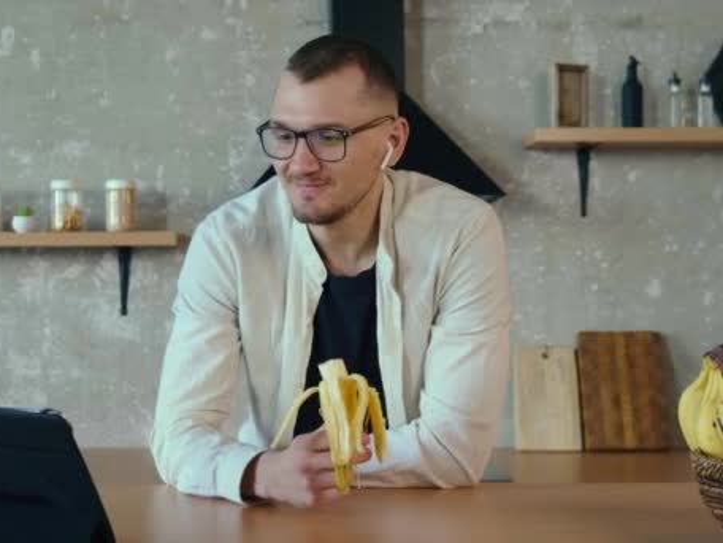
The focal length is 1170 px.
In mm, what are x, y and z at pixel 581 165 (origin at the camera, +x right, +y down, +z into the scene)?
(578, -278, 3097)

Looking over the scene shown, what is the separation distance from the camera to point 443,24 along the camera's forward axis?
3127mm

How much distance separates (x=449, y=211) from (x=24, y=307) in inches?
66.1

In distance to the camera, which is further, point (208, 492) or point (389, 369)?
point (389, 369)

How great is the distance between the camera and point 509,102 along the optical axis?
313 cm

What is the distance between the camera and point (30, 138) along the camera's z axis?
309cm

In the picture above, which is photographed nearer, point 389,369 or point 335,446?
point 335,446

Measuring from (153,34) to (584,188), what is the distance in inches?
48.0

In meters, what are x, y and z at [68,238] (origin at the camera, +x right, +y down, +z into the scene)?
(-0.74, -0.08, 2.94)

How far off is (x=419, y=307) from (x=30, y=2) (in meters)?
1.84

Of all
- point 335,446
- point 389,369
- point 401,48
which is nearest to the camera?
point 335,446

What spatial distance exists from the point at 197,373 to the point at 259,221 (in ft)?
0.92

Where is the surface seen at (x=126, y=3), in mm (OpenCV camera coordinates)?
(-629, -714, 3102)

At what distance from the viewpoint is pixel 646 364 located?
10.2 feet

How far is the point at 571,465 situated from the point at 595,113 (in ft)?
3.10

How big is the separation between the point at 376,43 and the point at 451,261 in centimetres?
141

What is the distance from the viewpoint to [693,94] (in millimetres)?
3142

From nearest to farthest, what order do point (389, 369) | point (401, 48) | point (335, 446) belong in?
point (335, 446)
point (389, 369)
point (401, 48)

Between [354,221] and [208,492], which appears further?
[354,221]

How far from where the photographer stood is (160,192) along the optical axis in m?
3.10

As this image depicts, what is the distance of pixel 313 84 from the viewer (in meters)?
1.62

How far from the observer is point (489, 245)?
5.88 ft

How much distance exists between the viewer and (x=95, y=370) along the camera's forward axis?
3.11m
